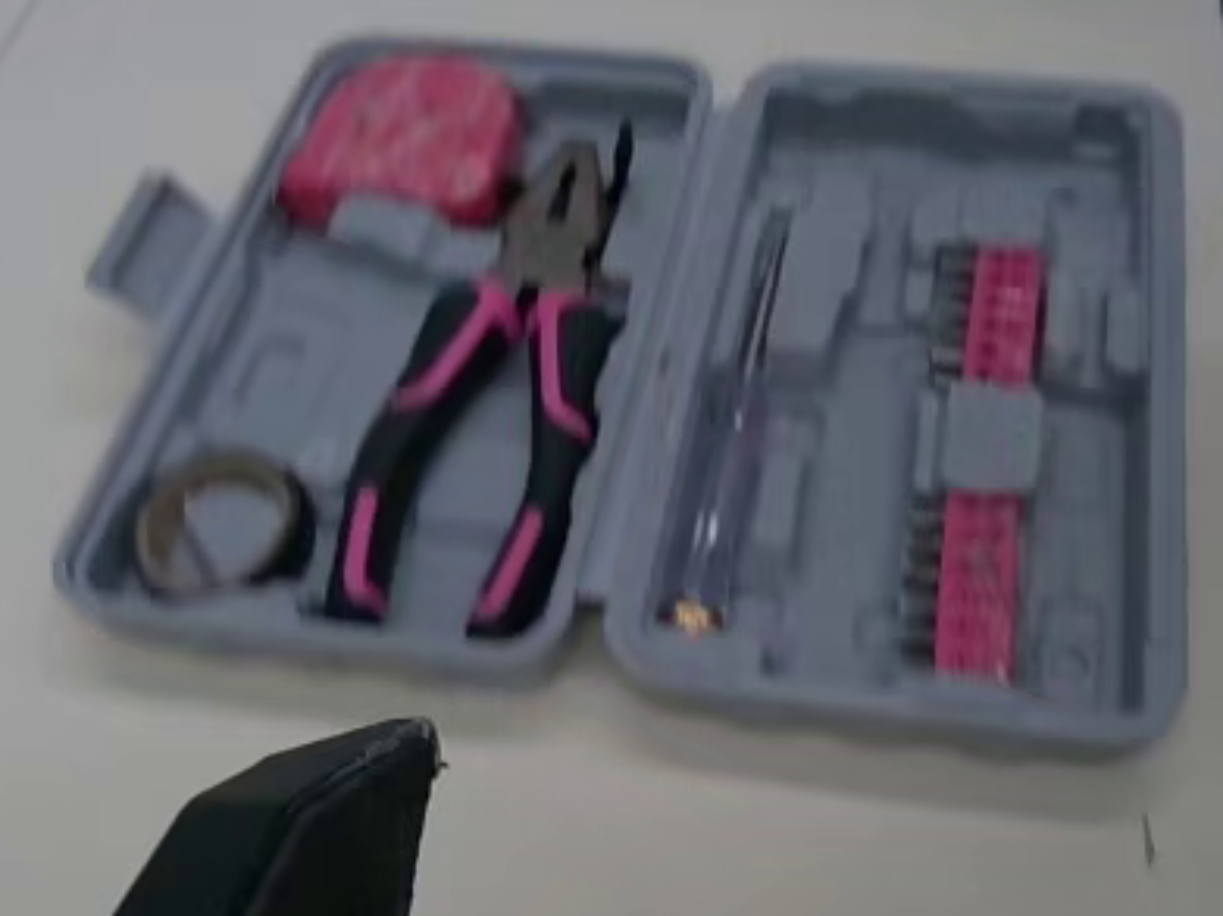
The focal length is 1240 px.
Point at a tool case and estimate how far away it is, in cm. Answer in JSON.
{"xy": [899, 176], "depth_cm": 34.2}
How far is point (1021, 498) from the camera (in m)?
0.278
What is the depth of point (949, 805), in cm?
25.5
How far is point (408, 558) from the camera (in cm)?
28.2
